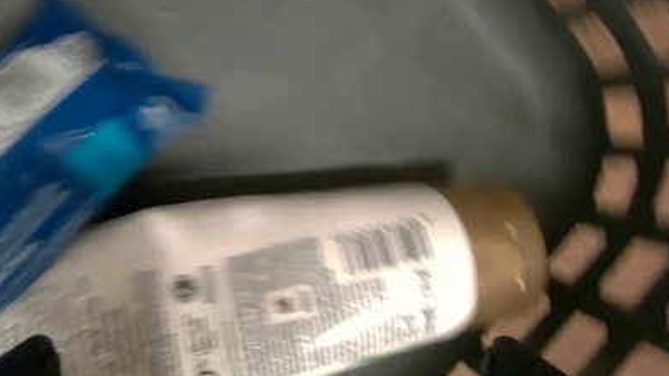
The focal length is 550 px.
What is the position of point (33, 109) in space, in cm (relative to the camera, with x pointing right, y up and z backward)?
(-7.8, 2.0, -13.3)

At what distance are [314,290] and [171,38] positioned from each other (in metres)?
0.10

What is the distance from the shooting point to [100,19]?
17.0 cm

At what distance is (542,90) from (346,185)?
8.7cm

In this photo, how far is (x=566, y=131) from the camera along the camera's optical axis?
227 millimetres

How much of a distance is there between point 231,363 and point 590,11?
162mm

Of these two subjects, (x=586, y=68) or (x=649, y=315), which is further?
(x=586, y=68)

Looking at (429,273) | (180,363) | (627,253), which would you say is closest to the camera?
(180,363)

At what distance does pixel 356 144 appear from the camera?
205 millimetres

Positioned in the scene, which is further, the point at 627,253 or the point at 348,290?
the point at 627,253

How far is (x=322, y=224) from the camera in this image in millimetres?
168

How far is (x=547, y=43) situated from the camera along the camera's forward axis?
0.21 metres

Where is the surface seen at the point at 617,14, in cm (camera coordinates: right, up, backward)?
(9.0, 5.6, -18.8)

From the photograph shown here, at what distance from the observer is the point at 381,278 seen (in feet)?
0.55

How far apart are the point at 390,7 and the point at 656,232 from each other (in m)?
0.12

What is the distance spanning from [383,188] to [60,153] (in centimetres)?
10.0

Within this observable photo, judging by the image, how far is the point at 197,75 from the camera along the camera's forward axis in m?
0.18

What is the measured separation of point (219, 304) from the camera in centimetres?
15.1

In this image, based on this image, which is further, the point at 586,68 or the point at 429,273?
the point at 586,68

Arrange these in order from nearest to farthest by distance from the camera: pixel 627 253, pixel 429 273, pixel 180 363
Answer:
1. pixel 180 363
2. pixel 429 273
3. pixel 627 253

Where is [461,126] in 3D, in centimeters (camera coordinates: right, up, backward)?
(4.7, 2.4, -21.7)

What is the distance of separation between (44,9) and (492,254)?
0.16 meters

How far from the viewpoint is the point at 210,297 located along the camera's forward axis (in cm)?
15.1
